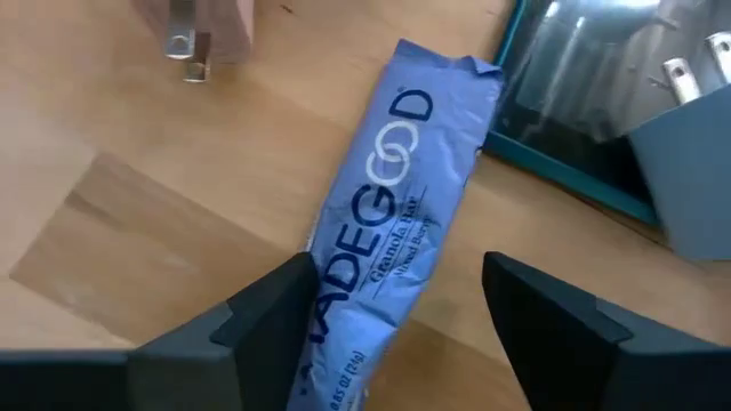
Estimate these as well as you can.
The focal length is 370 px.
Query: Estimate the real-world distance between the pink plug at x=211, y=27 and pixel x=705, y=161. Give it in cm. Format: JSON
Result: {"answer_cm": 14.3}
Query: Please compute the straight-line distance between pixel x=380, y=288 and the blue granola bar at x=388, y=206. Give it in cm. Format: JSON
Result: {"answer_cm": 2.2}
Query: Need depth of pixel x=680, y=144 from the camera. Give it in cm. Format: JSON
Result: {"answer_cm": 10.6}
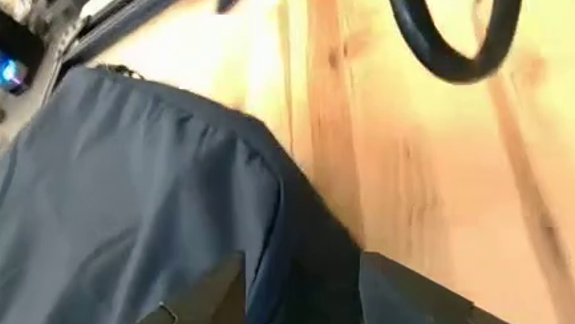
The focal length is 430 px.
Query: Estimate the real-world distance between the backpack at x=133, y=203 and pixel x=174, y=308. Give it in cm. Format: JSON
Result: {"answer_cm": 17.8}
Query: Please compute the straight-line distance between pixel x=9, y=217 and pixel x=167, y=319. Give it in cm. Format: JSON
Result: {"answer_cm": 29.9}
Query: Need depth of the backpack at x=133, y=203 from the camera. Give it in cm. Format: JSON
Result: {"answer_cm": 23.3}
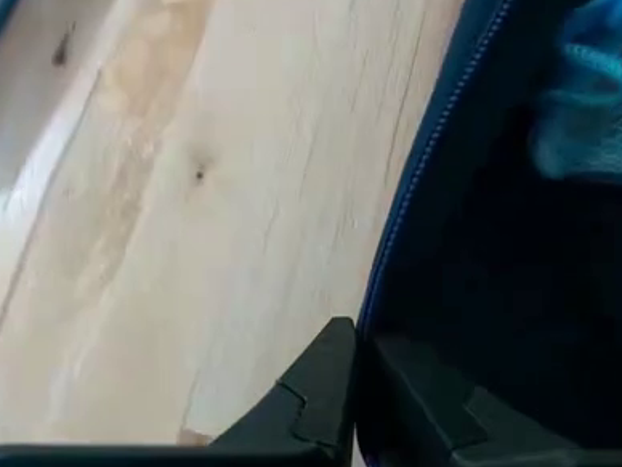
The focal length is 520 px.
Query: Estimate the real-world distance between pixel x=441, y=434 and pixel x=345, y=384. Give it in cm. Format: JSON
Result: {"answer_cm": 1.7}
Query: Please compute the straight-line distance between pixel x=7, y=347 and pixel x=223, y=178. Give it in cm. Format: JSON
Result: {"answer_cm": 10.9}
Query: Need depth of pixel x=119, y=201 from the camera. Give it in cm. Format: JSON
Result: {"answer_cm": 21.2}
